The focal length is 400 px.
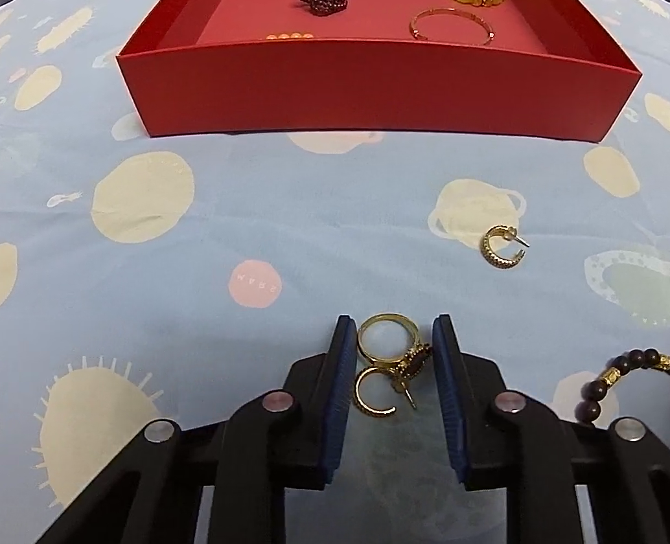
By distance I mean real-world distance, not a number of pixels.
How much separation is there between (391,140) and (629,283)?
125 millimetres

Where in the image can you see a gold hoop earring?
(376, 394)

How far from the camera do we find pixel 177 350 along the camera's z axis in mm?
131

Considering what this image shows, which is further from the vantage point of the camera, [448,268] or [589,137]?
[589,137]

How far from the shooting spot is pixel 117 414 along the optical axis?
12.0cm

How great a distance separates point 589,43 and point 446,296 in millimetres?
170

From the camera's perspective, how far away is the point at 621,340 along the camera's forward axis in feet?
0.412

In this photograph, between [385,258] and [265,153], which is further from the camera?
[265,153]

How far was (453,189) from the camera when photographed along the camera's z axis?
0.159 metres

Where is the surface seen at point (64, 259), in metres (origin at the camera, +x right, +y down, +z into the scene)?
(-0.120, -0.001, 0.147)

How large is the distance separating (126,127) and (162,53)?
2.56 inches

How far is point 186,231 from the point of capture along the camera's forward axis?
15.2 cm

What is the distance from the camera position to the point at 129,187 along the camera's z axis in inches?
6.42

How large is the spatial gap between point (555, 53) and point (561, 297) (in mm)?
174

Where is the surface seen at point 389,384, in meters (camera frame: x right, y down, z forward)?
(0.017, 0.037, 0.125)

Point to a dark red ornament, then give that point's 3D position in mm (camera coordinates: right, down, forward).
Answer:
[392, 346], at (19, 25, 131)

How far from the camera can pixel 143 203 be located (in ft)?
0.522

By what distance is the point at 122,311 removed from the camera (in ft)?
0.450

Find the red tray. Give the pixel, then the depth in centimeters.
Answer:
[379, 100], 15.7 centimeters
